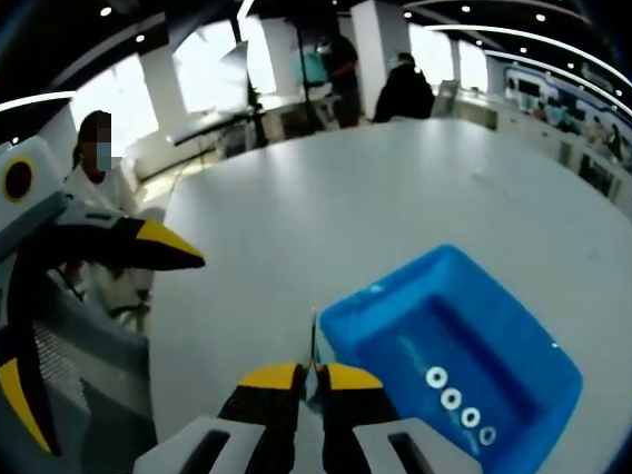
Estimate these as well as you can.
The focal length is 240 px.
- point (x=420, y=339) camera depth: 16 cm.
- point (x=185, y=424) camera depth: 12 cm.
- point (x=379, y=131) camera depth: 68 cm.
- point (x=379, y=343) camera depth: 17 cm.
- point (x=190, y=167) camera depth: 324 cm.
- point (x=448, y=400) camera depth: 12 cm.
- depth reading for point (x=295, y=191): 40 cm.
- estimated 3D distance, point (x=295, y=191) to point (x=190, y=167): 359 cm.
